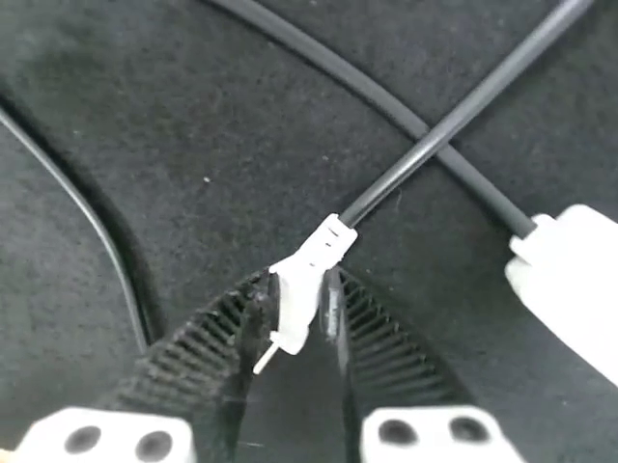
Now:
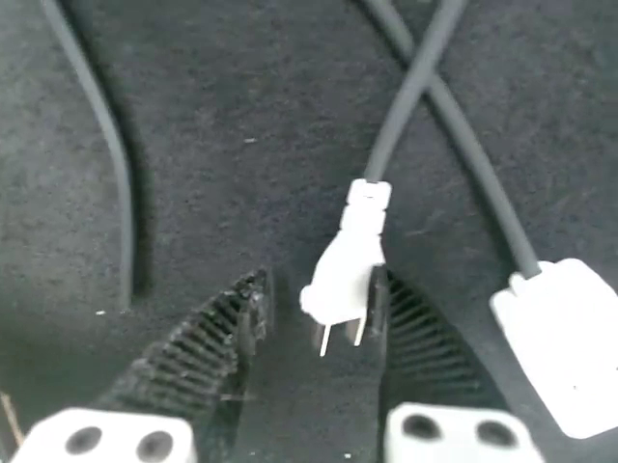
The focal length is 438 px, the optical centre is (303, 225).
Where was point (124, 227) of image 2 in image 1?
[127, 290]
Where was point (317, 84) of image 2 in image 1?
[248, 110]
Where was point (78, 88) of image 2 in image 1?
[50, 178]
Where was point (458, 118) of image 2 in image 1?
[392, 100]
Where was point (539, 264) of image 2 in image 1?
[533, 220]
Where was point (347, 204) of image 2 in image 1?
moved
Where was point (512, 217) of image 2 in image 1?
[487, 181]
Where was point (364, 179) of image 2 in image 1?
moved
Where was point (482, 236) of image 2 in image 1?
[466, 209]
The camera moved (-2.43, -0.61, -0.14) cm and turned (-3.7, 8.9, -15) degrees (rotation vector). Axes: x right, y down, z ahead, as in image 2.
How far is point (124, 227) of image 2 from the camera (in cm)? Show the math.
In image 1: (127, 290)
Lens distortion: small
With the camera's turn undone = (127, 290) rotated by (3.7, -8.9, 15) degrees = (35, 205)
Parallax in x = 35 − 124 = -89 px
Pixels from centre = 35 − 303 = -268 px
Depth = (focal length × move right − pixels from centre × move ahead) ÷ parallax = (438 × (-2.43) − (-268) × (-0.14)) ÷ (-89) = (-1064.34 − 37.52) ÷ (-89) = -1101.86 ÷ (-89) = 12.4 cm
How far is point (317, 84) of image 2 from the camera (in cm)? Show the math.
In image 1: (248, 110)
Lens distortion: small
With the camera's turn undone = (248, 110) rotated by (3.7, -8.9, 15) degrees = (213, 56)
Parallax in x = 213 − 317 = -104 px
Pixels from centre = 213 − 303 = -90 px
Depth = (focal length × move right − pixels from centre × move ahead) ÷ parallax = (438 × (-2.43) − (-90) × (-0.14)) ÷ (-104) = (-1064.34 − 12.6) ÷ (-104) = -1076.94 ÷ (-104) = 10.4 cm
